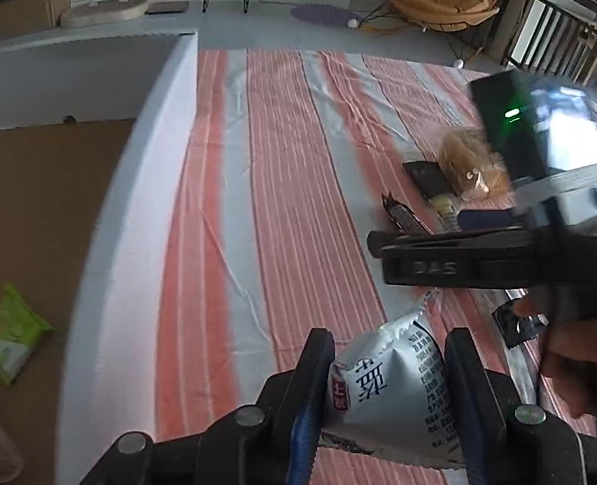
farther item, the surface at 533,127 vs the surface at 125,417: the surface at 125,417
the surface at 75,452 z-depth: 11.5 centimetres
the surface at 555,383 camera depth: 16.5 centimetres
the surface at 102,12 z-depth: 198.9 centimetres
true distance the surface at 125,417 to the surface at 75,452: 4.7 centimetres
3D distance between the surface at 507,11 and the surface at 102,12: 258.8 centimetres
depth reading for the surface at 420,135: 44.2 centimetres
